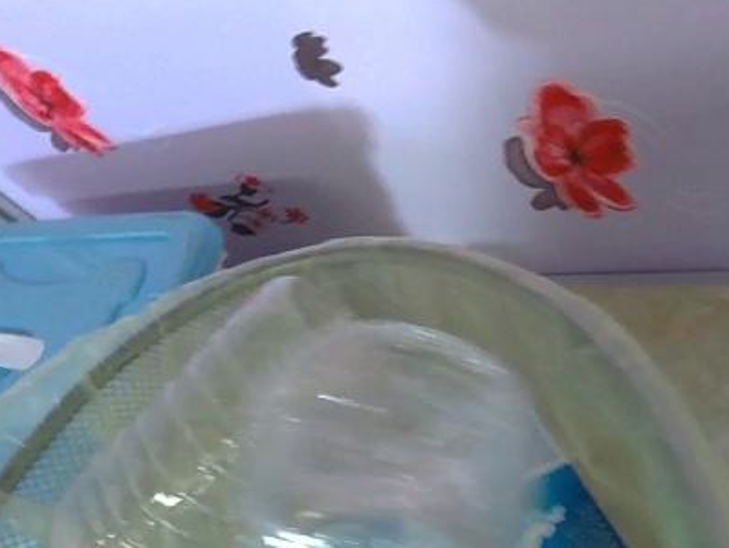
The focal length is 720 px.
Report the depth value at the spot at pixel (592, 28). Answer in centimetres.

Approximately 37.4 cm.

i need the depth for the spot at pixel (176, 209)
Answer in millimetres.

It's 682 mm away.

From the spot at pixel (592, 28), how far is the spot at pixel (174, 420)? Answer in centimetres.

My estimate is 28.6 cm.

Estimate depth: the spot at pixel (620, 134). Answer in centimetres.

42.5 cm or so.

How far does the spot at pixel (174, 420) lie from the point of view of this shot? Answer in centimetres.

Roughly 25.6 cm from the viewpoint.

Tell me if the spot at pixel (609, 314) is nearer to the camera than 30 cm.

No

